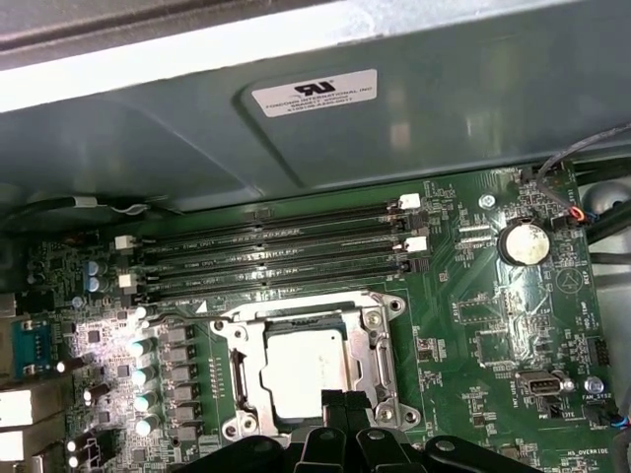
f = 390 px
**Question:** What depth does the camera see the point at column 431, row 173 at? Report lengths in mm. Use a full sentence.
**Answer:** Measured from the camera, the point at column 431, row 173 is 197mm away.

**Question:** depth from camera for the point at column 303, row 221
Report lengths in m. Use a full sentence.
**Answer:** The z-distance from the camera to the point at column 303, row 221 is 0.207m.

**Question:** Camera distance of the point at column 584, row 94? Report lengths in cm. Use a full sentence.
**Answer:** The z-distance from the camera to the point at column 584, row 94 is 11.9cm.

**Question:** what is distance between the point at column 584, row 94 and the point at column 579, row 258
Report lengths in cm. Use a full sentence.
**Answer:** The distance separating the point at column 584, row 94 and the point at column 579, row 258 is roughly 9.9cm.

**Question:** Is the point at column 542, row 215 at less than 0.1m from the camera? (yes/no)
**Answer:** no

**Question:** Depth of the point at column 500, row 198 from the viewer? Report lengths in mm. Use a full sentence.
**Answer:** In this image, the depth of the point at column 500, row 198 is roughly 195mm.

